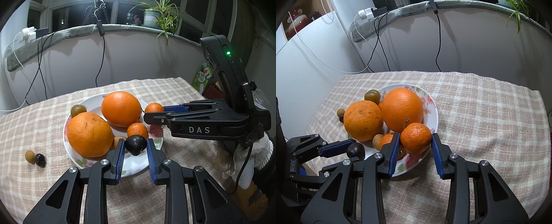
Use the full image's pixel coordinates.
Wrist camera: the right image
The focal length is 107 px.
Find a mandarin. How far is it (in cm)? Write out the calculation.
Location: (415, 137)
Edge pixels: (407, 126), (424, 148)
Size in pixels = √((424 - 407)² + (148 - 126)²) = 28 px
Actual size ≈ 2.9 cm
Distance from the camera = focal length × actual size / size in pixels = 107 × 2.9 / 28 = 11.1 cm
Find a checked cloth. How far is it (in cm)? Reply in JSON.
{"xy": [483, 112], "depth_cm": 16.6}
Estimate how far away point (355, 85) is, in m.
0.347
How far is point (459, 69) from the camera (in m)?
0.386
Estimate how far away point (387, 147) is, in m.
0.090
